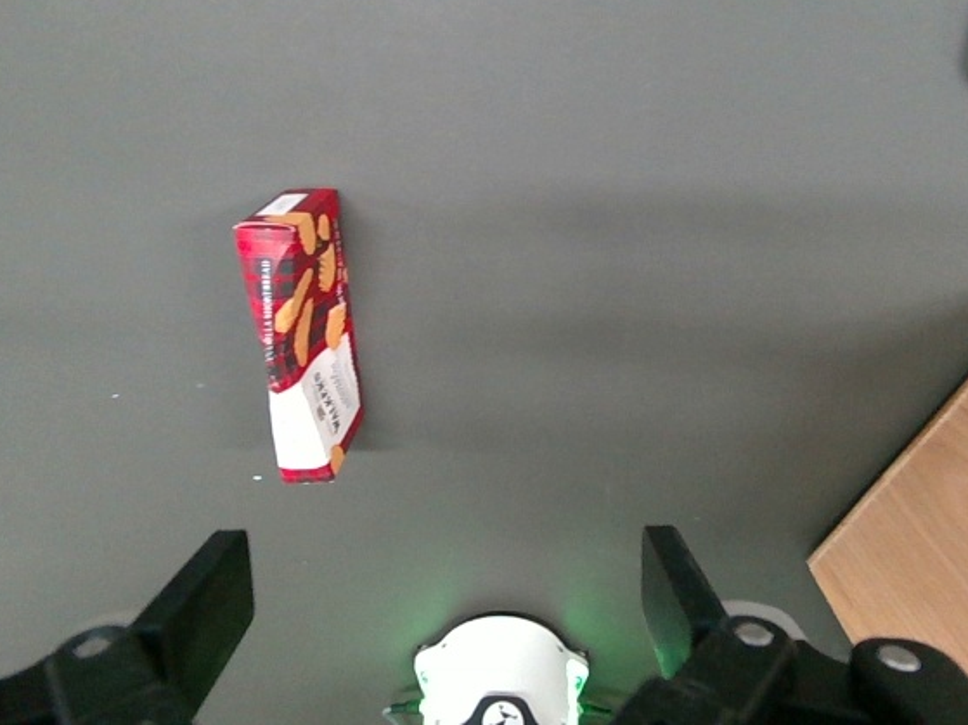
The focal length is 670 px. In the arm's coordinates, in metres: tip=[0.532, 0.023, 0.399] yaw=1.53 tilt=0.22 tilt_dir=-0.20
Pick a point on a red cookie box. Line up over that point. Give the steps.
Red cookie box: pixel (302, 338)
Spot straight below the gripper: (490, 194)
Gap right in the image ≈ -0.140 m
Gap up in the image ≈ -0.093 m
Image right, in the arm's axes = (cos(yaw), sin(yaw)) = (cos(1.53), sin(1.53)) = (0.041, 0.999)
Image up, in the arm's axes = (-sin(yaw), cos(yaw)) = (-0.999, 0.041)
Move = gap right * image right + gap up * image up = -0.140 * (0.041, 0.999) + (-0.093) * (-0.999, 0.041) = (0.087, -0.144) m
Target = tip + move = (0.532, 0.023) + (0.087, -0.144) = (0.619, -0.121) m
Distance to move = sqrt(0.087^2 + (-0.144)^2) = 0.168 m
Already lined up (within 0.02 m)? 0.168 >= 0.02, so no
